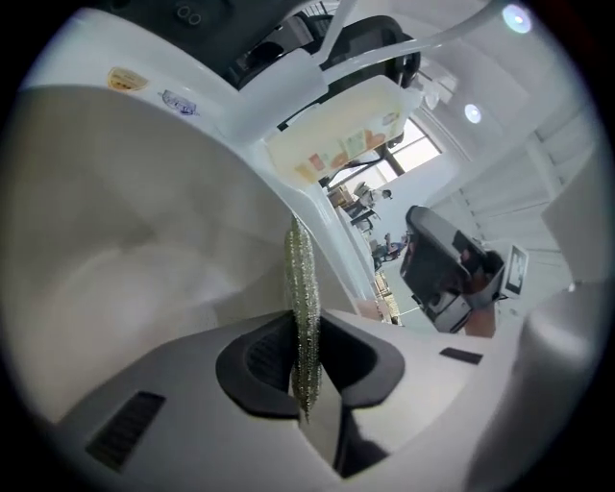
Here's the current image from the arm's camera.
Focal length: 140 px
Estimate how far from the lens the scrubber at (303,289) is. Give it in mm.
92 millimetres
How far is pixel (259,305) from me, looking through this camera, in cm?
15.7 centimetres
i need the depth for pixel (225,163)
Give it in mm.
114 millimetres
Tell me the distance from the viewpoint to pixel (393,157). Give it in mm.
4222 millimetres
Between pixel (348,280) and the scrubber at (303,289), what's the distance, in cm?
19.8 centimetres
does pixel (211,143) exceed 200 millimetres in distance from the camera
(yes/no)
no
